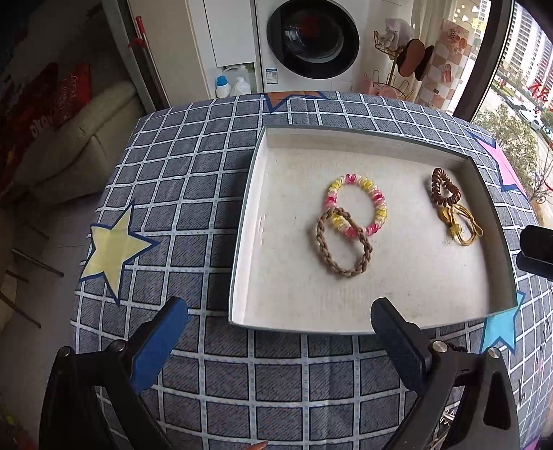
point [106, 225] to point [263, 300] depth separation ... 5 cm.
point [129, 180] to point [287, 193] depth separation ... 3 cm.
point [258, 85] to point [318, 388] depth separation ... 105 cm.
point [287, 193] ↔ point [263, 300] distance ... 11 cm.
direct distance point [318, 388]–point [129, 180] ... 33 cm.
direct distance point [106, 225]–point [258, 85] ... 130 cm.
